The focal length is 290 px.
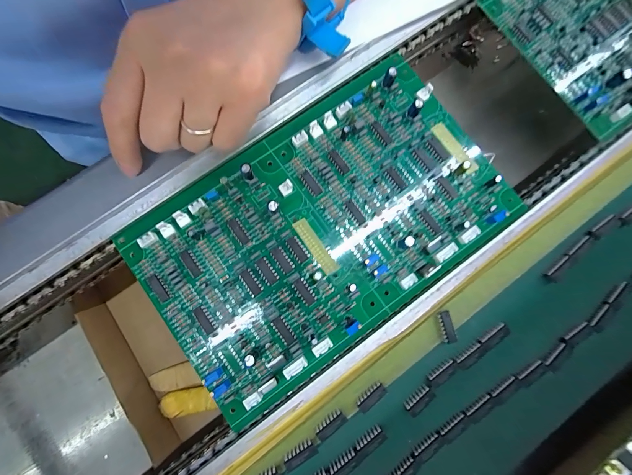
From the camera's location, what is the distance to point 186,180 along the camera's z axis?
0.200 meters

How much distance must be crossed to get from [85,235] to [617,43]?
41.7 centimetres

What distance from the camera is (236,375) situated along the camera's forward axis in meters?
0.186

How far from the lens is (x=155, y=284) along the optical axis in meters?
0.189

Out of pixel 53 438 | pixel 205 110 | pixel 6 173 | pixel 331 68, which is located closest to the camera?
pixel 205 110

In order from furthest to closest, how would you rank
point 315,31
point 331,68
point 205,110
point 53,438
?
1. point 53,438
2. point 331,68
3. point 315,31
4. point 205,110

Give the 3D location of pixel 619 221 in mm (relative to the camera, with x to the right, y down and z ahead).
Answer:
(196, -10, 187)

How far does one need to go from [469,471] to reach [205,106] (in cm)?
26.1

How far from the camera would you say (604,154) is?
8.47 inches

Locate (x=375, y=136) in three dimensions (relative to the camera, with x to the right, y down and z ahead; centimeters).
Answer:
(4.3, -7.3, 20.9)

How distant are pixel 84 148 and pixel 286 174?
255mm

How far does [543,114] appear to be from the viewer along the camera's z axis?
0.327 metres

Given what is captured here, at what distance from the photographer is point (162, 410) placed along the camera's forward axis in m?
0.267

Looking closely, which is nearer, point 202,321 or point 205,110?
point 205,110

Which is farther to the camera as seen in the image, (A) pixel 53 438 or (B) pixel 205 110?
(A) pixel 53 438

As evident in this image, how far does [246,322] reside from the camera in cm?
19.0

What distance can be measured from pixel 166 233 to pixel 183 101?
0.282 feet

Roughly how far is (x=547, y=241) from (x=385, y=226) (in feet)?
0.345

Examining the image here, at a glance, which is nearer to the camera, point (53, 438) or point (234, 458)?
point (234, 458)

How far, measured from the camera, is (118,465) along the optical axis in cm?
27.2

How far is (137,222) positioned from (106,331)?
0.141 meters

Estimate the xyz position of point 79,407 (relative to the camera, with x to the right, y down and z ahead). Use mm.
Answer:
(-226, 162, 276)

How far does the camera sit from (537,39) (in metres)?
0.225
